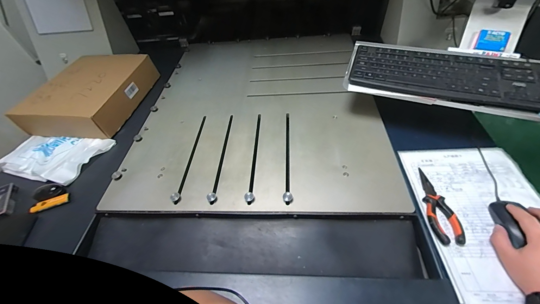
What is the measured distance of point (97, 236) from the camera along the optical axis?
0.497 meters

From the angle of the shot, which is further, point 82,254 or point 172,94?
point 172,94

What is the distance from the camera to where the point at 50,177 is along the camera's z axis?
57.2 centimetres

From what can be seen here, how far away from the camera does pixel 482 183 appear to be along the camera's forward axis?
477 mm

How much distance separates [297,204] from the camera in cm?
47.2

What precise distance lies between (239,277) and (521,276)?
1.409 ft

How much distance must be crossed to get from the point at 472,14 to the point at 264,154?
605mm

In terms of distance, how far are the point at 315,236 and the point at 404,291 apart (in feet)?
0.528

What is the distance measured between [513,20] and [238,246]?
2.618ft

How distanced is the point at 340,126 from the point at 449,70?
258 mm

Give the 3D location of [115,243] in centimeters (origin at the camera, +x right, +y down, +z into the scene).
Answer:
(-31.9, 18.8, 49.0)

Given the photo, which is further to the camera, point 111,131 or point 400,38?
point 400,38

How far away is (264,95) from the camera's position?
71.9 cm

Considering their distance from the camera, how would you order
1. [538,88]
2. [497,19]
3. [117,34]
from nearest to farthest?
[538,88] < [497,19] < [117,34]

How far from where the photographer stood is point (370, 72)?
545mm

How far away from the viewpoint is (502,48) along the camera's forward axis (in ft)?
1.812

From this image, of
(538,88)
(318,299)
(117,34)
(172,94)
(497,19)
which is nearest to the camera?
(318,299)

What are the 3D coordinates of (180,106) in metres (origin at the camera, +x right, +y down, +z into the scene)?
(-0.273, -0.137, 0.718)

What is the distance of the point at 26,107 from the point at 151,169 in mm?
447

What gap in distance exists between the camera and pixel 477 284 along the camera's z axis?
0.369m

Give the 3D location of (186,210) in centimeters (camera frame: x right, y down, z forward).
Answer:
(-17.1, 12.0, 48.4)

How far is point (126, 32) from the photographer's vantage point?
968mm

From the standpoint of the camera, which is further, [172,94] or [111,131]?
[172,94]
